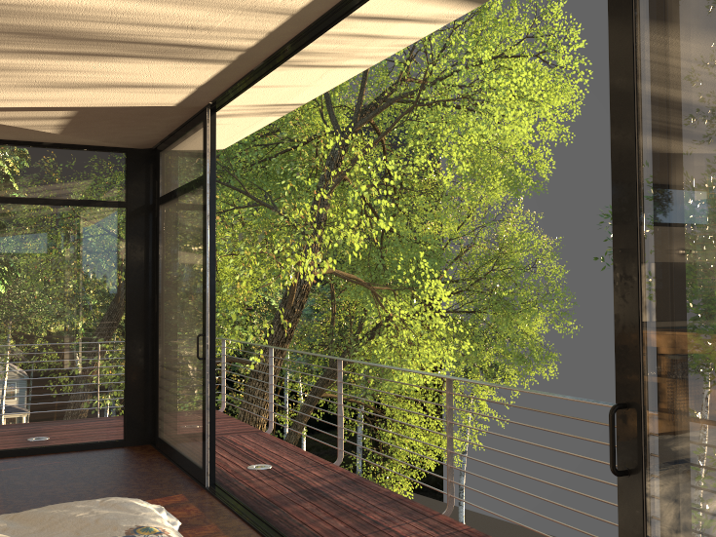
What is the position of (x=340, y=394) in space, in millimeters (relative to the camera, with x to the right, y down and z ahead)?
(-126, 931, 6444)

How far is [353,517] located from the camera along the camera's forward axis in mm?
4837

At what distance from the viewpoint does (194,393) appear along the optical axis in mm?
6024

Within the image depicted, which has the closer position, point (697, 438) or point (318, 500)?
point (697, 438)

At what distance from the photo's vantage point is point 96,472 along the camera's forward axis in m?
6.34

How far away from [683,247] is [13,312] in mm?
6246

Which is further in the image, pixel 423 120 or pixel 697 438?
pixel 423 120

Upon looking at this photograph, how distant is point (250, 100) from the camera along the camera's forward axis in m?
5.82

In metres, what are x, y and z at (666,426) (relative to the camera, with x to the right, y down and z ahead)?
(0.69, 0.35, 1.87)

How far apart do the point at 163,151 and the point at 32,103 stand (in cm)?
215

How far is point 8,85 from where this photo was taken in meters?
4.41

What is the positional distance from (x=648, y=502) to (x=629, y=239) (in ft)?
1.98

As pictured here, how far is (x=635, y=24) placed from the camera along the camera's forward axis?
6.44 feet

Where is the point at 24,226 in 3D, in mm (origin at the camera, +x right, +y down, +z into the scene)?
(-2631, -336, 7090)

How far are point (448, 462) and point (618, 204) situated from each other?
3.16 metres

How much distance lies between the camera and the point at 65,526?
2627 mm

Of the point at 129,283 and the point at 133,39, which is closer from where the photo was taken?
the point at 133,39

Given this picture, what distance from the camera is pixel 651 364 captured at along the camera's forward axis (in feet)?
6.29

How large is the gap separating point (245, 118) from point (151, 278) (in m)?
1.74

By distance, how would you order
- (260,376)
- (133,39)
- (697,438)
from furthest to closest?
(260,376) > (133,39) > (697,438)

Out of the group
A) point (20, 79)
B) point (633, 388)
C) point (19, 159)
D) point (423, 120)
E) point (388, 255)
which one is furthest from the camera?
point (388, 255)

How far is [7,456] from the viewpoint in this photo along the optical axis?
23.0 feet

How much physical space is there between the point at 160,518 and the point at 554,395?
1.98 meters
